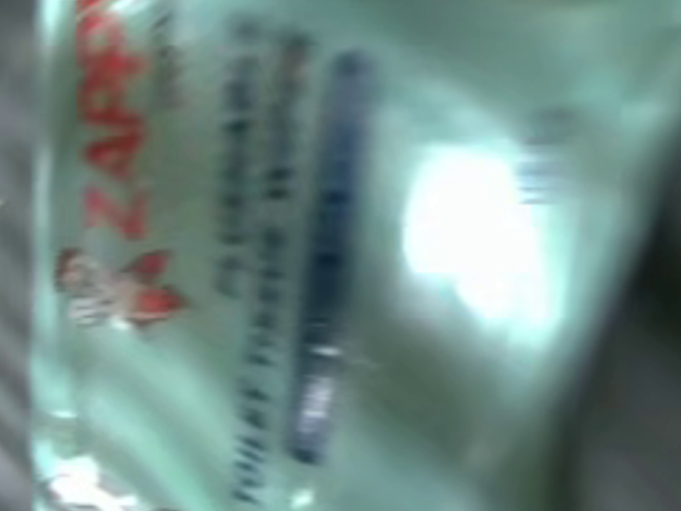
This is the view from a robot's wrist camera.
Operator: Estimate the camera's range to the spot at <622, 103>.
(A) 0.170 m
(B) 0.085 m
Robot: B
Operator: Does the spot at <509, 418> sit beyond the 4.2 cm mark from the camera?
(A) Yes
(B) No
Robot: A
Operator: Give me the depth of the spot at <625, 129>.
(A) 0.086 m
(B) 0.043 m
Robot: A
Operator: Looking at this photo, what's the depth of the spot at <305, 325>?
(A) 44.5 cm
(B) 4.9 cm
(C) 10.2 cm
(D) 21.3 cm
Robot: C
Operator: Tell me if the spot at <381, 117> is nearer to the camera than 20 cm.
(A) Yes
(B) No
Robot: A
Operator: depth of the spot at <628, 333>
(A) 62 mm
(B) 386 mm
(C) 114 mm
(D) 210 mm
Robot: C
